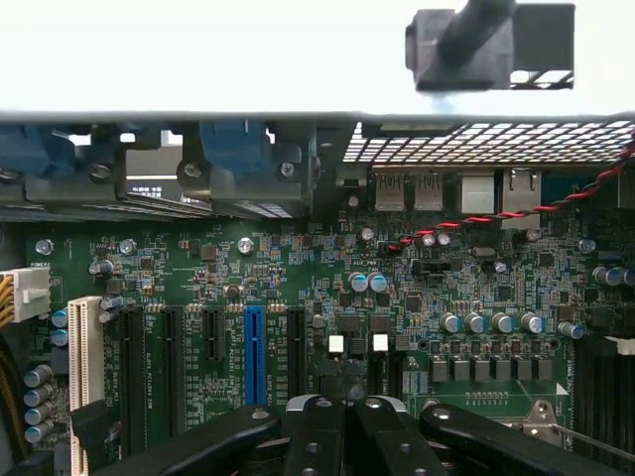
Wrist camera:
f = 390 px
**Question:** Which is nearer in depth, the surface at (385, 144) or the surface at (72, 374)? Answer in a sentence.
**Answer:** Of the two, the surface at (385, 144) and the surface at (72, 374), the one nearest the camera is the surface at (385, 144).

**Question:** What's the 3D distance the surface at (385, 144) to the surface at (514, 437)? Measure in mm. Answer in a sentence.
**Answer:** The 3D distance between the surface at (385, 144) and the surface at (514, 437) comes to 88 mm.

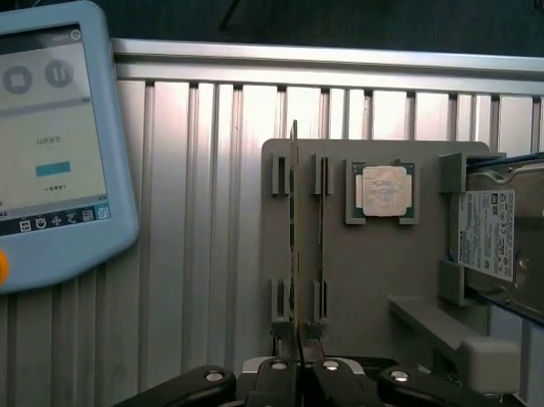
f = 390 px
**Question:** What's the 3D distance the surface at (374, 255) to the surface at (1, 301)? Measure in mm. Answer in a sentence.
**Answer:** The 3D distance between the surface at (374, 255) and the surface at (1, 301) comes to 340 mm.

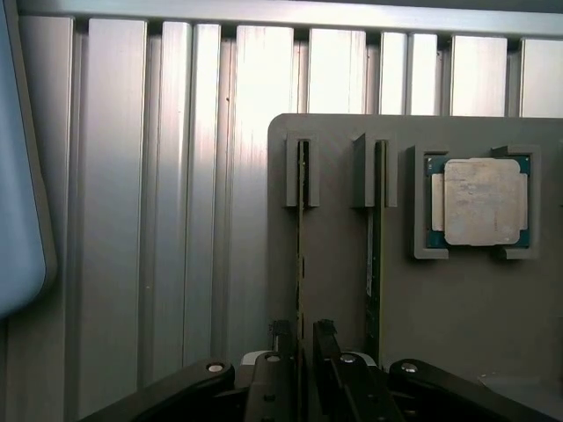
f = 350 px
**Question:** What's the 3D distance the surface at (141, 327) to the surface at (165, 288)? Measure in mm. Answer in a sentence.
**Answer:** The 3D distance between the surface at (141, 327) and the surface at (165, 288) comes to 25 mm.

